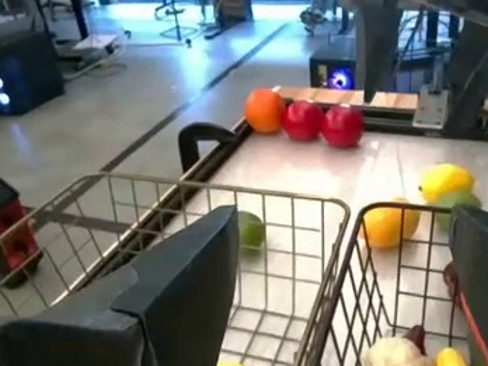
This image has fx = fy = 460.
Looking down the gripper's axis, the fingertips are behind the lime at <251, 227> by 36 cm.
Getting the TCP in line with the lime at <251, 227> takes 7 cm to the left and 21 cm down.
